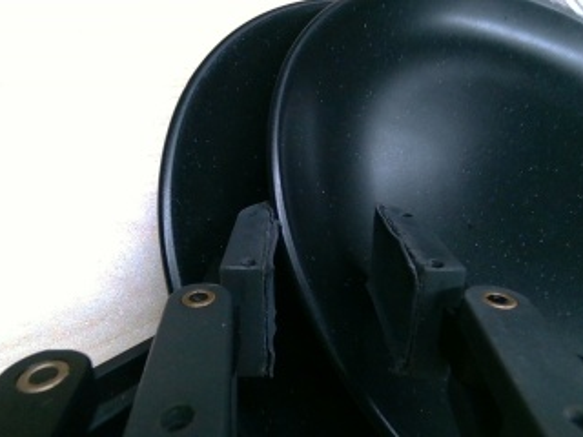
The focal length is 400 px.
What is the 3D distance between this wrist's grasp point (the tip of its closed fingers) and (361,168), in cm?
3.8

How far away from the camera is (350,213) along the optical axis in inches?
4.85

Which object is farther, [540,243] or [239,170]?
[540,243]

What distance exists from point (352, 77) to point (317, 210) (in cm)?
6.8

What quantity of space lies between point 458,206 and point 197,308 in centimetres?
12.3

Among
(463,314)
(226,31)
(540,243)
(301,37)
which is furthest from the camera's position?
(226,31)

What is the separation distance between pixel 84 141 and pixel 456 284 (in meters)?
0.130

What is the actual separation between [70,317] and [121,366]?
63 mm

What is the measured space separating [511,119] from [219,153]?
0.483 ft

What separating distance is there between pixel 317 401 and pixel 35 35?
167mm

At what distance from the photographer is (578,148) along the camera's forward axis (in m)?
0.184

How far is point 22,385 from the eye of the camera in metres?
0.053

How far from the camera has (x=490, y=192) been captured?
0.538 ft

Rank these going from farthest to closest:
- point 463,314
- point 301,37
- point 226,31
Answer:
point 226,31 > point 301,37 > point 463,314

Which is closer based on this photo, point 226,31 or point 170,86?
point 170,86

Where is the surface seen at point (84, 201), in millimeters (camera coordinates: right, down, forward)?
(-68, -6, 130)

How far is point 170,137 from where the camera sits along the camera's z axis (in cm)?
9.0

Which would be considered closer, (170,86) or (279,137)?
(279,137)

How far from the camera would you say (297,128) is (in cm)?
11.8

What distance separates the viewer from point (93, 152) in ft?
0.456

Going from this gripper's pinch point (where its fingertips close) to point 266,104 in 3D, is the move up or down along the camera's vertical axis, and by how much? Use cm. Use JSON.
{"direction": "up", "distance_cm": 4.3}

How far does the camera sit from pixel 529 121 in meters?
0.184

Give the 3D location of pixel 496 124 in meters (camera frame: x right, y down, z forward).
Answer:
(0.093, -0.042, 0.178)

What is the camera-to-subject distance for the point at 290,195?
99 millimetres

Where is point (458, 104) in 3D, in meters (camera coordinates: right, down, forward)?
(0.074, -0.050, 0.174)

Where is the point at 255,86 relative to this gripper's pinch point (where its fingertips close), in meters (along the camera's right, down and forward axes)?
(-0.021, -0.048, 0.008)

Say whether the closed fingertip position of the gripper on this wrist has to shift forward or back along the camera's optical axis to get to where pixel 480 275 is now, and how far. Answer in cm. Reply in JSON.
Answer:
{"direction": "forward", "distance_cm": 2.8}
